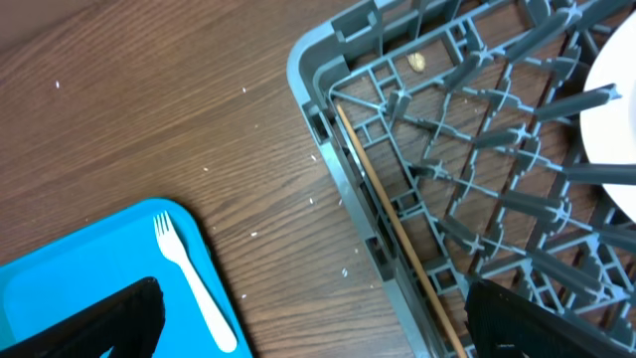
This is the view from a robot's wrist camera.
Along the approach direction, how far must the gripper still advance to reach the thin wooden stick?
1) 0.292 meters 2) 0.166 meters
2
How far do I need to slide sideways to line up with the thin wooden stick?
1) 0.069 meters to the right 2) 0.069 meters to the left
1
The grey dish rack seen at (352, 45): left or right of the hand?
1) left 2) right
2
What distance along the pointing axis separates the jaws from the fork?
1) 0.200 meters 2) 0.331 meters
1
